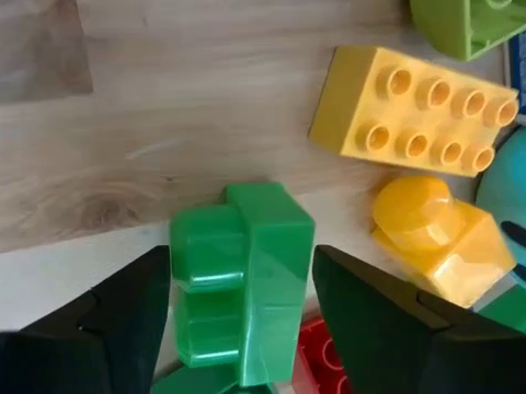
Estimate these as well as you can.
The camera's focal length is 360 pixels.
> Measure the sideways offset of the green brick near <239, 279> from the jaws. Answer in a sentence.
The left/right gap between the gripper fingers and the green brick near <239, 279> measures 0.003m left.
